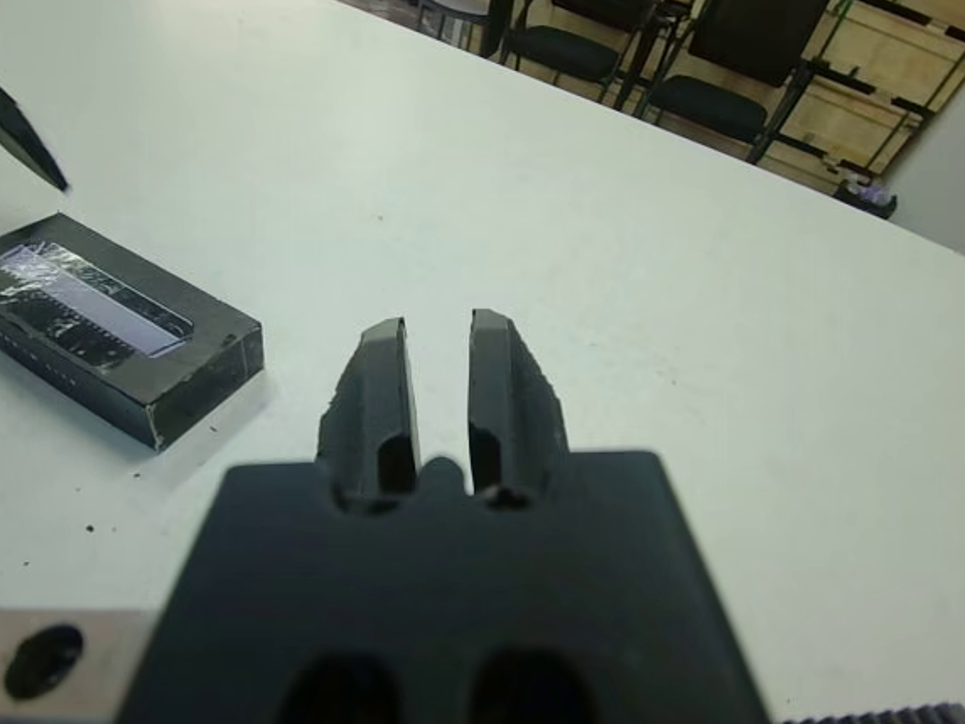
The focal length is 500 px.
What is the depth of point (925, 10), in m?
1.838
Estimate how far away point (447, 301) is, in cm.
27.1
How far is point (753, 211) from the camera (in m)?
0.441
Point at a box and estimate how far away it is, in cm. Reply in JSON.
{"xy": [134, 343], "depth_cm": 18.0}
